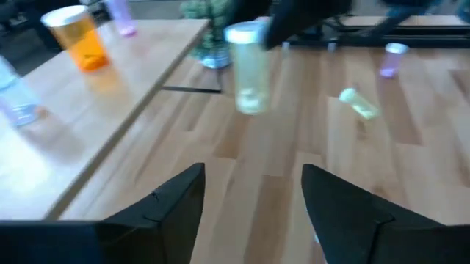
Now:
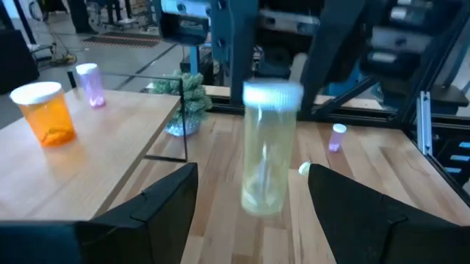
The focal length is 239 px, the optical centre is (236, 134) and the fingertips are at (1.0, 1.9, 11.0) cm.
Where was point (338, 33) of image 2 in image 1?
out of view
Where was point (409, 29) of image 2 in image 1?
out of view
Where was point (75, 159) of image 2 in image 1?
[109, 81]
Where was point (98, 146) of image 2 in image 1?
[128, 70]
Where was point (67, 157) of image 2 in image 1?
[102, 79]
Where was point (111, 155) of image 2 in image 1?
[140, 77]
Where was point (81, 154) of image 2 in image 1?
[114, 77]
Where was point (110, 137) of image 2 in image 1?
[139, 62]
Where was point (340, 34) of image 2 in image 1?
out of view
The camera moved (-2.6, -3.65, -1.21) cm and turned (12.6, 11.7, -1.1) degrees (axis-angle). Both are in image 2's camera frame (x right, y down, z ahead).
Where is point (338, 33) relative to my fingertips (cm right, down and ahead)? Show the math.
Match in image 1: out of view, so can't triangulate
Depth ≈ 11.4 cm
Right of the camera = (x - centre x) × depth / focal length = (338 - 236) × 11.4 / 239 = 4.9 cm
Down from the camera = (y - centre y) × depth / focal length = (33 - 134) × 11.4 / 239 = -4.8 cm
From the fingertips = (right, down, depth) - fingertips = (4.9, -4.8, 11.4) - (1.0, 1.9, 11.0) = (3.9, -6.7, 0.4) cm
Would the fingertips close on that exact spot? no
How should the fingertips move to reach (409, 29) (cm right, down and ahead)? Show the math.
Match in image 1: out of view, so can't triangulate
Depth ≈ 12.8 cm
Right of the camera ≈ 9.4 cm
Down from the camera ≈ -5.7 cm
From the fingertips = (right, down, depth) - fingertips = (9.4, -5.7, 12.8) - (1.0, 1.9, 11.0) = (8.4, -7.6, 1.8) cm
Would the fingertips close on that exact spot? no
